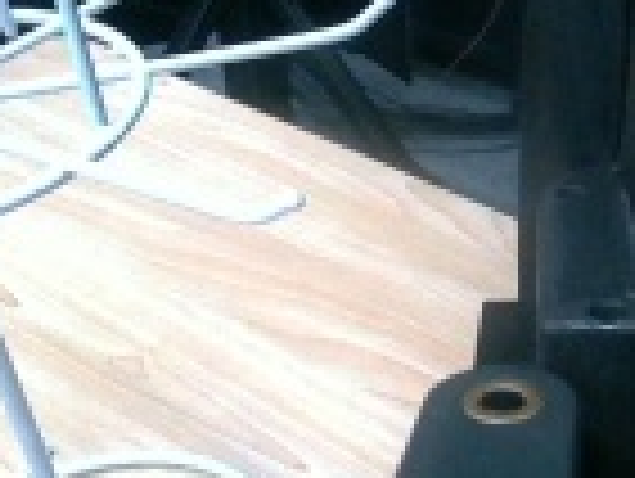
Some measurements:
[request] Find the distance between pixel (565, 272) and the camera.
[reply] The depth of pixel (565, 272) is 8.6 centimetres.
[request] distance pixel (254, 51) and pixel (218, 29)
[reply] The actual distance between pixel (254, 51) and pixel (218, 29) is close to 148.1 centimetres.
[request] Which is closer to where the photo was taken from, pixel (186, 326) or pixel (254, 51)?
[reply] Between pixel (254, 51) and pixel (186, 326), the nearer to the camera turns out to be pixel (254, 51).
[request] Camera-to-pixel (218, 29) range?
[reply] Pixel (218, 29) is at a depth of 167.4 centimetres.
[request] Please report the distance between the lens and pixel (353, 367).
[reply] The photo places pixel (353, 367) at a depth of 44.6 centimetres.
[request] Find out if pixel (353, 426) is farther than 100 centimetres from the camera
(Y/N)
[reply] N
